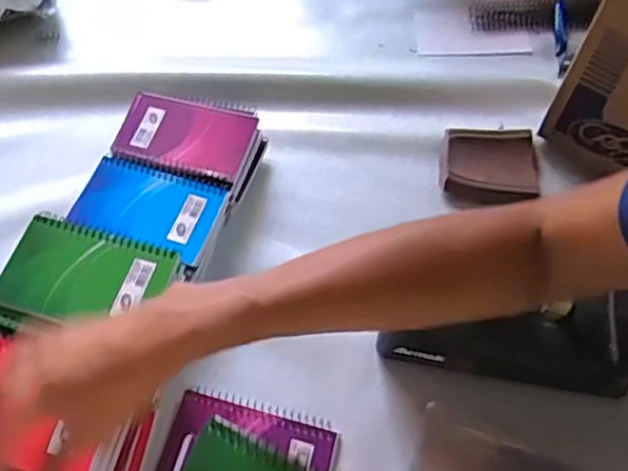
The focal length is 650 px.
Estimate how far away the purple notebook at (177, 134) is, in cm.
64.9
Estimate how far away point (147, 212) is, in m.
0.596
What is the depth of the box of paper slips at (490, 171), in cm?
65.8
